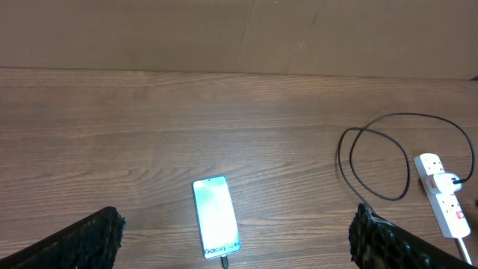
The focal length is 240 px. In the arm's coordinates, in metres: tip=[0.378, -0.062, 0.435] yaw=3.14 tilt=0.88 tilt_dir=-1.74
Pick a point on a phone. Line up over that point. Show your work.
Phone: at (215, 223)
Spot straight below the gripper: (194, 234)
Error right in the picture: about 0.042 m
Error up in the picture: about 0.023 m
Picture right, in the arm's axes = (cos(yaw), sin(yaw)) = (cos(3.14), sin(3.14)) = (-1.000, 0.002)
Picture up, in the arm's axes = (-sin(yaw), cos(yaw)) = (-0.002, -1.000)
Move = error right * picture right + error up * picture up = 0.042 * (-1.000, 0.002) + 0.023 * (-0.002, -1.000) = (-0.042, -0.023) m
Goal = tip + move = (0.378, -0.062) + (-0.042, -0.023) = (0.336, -0.085) m
Distance to move = sqrt((-0.042)^2 + (-0.023)^2) = 0.048 m
Already lined up (within 0.02 m)? 0.048 >= 0.02, so no
